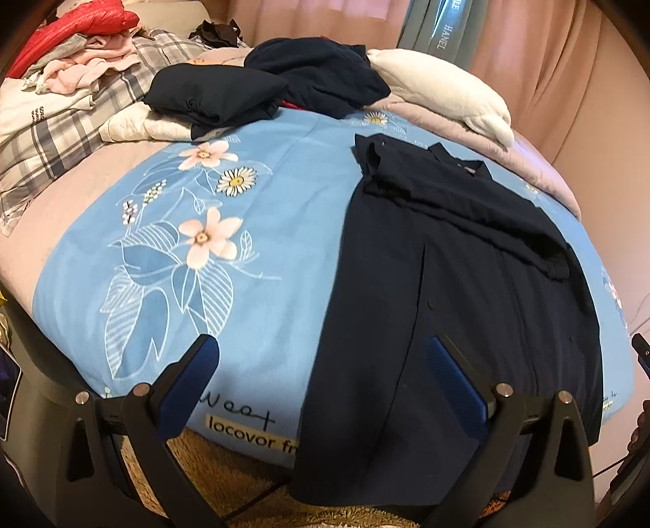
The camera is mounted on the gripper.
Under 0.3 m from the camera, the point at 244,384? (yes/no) Yes
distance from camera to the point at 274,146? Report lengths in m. ~0.399 m
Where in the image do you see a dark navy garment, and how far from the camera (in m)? 459,293, 0.248 m
